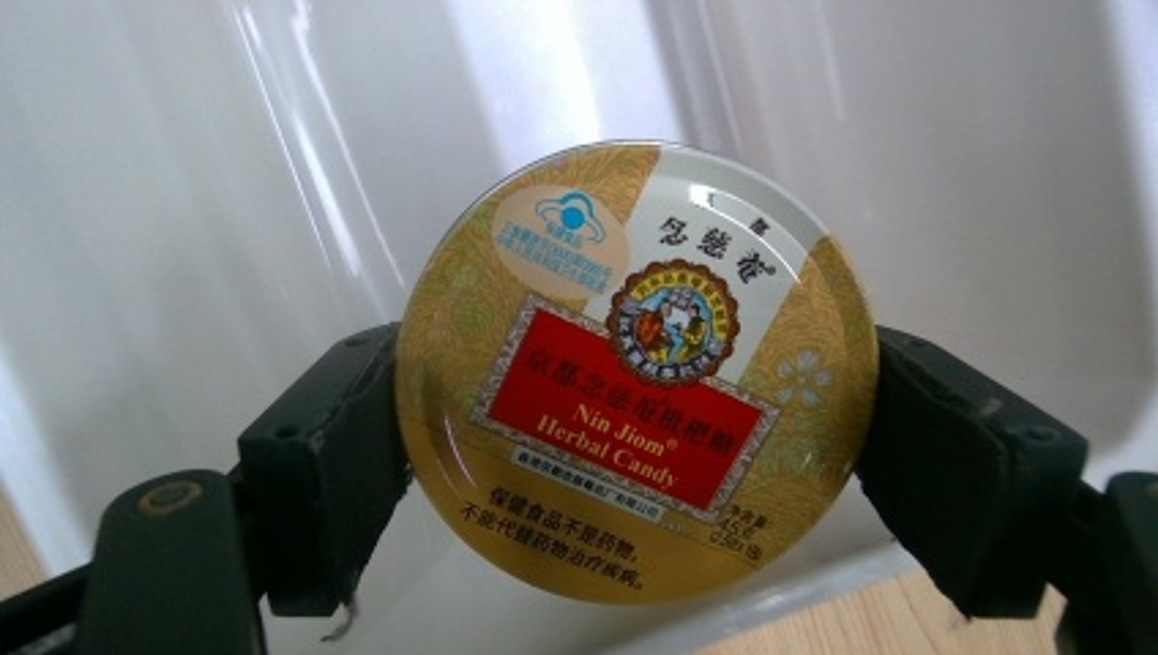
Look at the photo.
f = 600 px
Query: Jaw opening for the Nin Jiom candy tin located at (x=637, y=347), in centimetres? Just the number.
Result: 6.0
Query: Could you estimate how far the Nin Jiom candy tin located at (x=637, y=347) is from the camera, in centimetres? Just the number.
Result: 7.2
